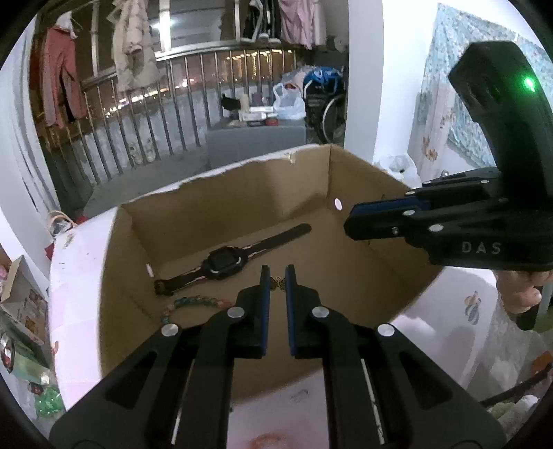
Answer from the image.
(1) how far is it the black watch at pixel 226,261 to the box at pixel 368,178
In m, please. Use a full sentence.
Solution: The black watch at pixel 226,261 and the box at pixel 368,178 are 0.20m apart.
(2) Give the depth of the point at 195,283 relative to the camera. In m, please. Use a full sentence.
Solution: The depth at the point at 195,283 is 0.24m.
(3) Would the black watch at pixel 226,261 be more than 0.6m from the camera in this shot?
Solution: no
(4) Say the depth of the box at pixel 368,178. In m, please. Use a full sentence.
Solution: The distance between the camera and the box at pixel 368,178 comes out to 0.23m.
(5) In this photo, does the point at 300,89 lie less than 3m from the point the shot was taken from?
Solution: yes
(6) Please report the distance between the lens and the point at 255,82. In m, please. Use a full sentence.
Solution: In camera coordinates, the point at 255,82 has a depth of 1.92m.
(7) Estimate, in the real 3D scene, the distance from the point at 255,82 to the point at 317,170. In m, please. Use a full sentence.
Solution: The segment joining the point at 255,82 and the point at 317,170 has a length of 2.17m.
